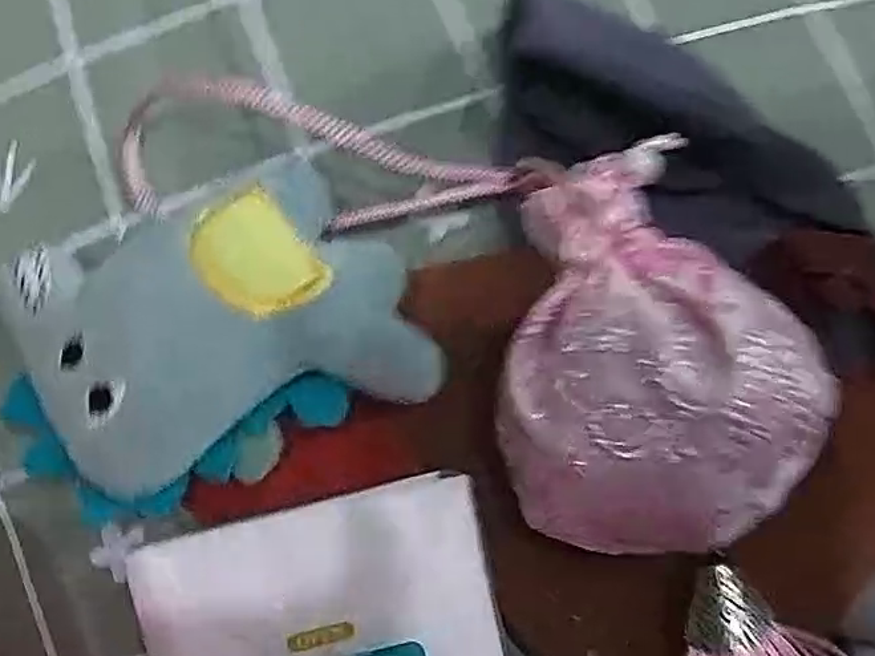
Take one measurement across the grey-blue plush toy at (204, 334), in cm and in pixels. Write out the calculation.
Actual size ~ 5.7 cm
Edge pixels: (161, 217), (256, 476)
Size in the image = sqrt((256 - 161)**2 + (476 - 217)**2) = 276 px
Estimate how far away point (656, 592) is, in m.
0.193
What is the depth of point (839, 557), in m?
0.183
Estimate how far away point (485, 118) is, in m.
0.229
